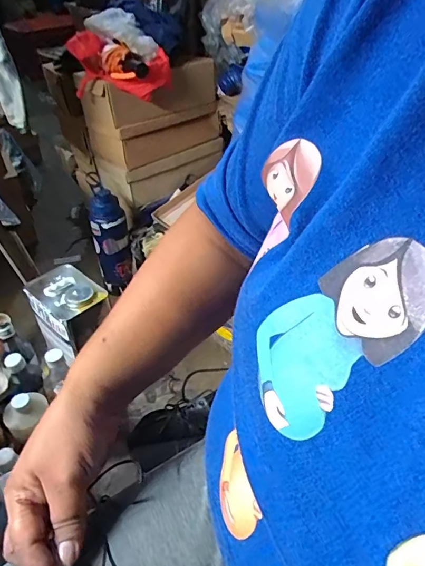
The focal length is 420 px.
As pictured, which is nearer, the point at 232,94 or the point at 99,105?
the point at 99,105

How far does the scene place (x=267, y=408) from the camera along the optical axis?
180 mm

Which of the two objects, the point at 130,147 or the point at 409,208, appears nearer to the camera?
the point at 409,208

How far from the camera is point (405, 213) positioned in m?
0.16

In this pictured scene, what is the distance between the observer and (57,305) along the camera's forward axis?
2.625 ft

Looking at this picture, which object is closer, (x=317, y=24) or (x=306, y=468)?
(x=306, y=468)

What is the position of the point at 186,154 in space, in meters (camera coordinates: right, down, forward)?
(-0.069, -0.349, 1.141)

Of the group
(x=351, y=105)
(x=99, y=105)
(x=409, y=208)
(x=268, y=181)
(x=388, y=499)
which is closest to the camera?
(x=388, y=499)

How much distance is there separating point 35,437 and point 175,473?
11.2 cm

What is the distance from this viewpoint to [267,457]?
7.15 inches

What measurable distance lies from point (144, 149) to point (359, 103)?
93.9cm

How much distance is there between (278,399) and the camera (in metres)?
0.18

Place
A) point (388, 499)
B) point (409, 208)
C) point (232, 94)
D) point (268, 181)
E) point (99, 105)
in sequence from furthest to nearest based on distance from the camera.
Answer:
point (232, 94) > point (99, 105) > point (268, 181) > point (409, 208) > point (388, 499)

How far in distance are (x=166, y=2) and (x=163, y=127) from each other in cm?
28.5

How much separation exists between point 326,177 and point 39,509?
11.10 inches

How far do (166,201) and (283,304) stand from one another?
1010 millimetres

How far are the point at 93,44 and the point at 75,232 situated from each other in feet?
2.03

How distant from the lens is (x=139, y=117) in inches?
39.82

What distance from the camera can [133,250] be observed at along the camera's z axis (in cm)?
107.8

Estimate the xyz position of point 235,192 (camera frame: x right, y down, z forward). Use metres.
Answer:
(0.017, -0.066, 0.304)

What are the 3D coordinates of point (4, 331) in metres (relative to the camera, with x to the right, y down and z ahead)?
(-0.399, 0.094, 0.807)

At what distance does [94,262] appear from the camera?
1.37 meters

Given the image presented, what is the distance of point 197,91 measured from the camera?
110.3 cm
